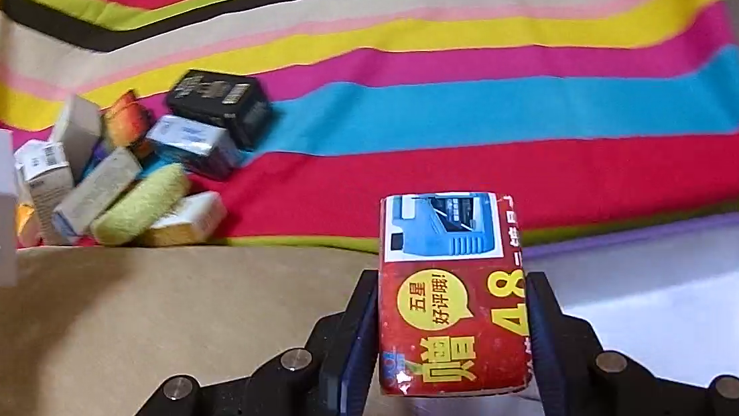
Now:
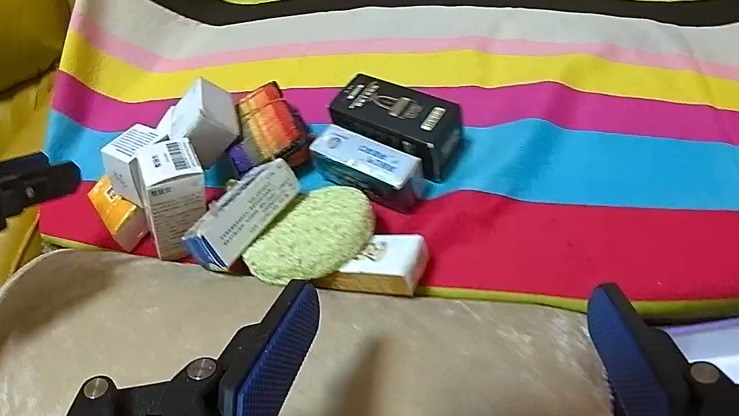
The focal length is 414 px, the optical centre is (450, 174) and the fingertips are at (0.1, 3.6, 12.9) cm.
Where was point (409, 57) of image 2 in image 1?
[247, 50]
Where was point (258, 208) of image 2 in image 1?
[103, 188]
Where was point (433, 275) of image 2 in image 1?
[231, 227]
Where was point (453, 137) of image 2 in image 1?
[256, 109]
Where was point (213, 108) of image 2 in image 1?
[78, 116]
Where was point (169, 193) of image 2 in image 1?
[44, 185]
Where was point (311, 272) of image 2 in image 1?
[132, 231]
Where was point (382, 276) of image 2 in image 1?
[179, 226]
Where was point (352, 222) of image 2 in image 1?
[162, 186]
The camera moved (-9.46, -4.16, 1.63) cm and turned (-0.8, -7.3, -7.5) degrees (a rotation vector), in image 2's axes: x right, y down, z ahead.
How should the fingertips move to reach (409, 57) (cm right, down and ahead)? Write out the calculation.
In image 1: (247, 50)
Lens distortion: too large to triangulate
Depth ≈ 35.2 cm
Right of the camera ≈ -3.6 cm
Down from the camera ≈ -10.2 cm
Offset = (right, down, depth) − fingertips = (-3.6, -10.2, 35.2) − (0.1, 3.6, 12.9) = (-3.7, -13.8, 22.3) cm
If I closed now, would that point be between the fingertips? no
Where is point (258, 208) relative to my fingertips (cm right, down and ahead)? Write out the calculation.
In image 1: (103, 188)
Lens distortion: too large to triangulate
Depth ≈ 21.4 cm
Right of the camera ≈ -10.8 cm
Down from the camera ≈ 1.9 cm
Offset = (right, down, depth) − fingertips = (-10.8, 1.9, 21.4) − (0.1, 3.6, 12.9) = (-10.9, -1.7, 8.5) cm
If I closed now, would that point be between the fingertips? no
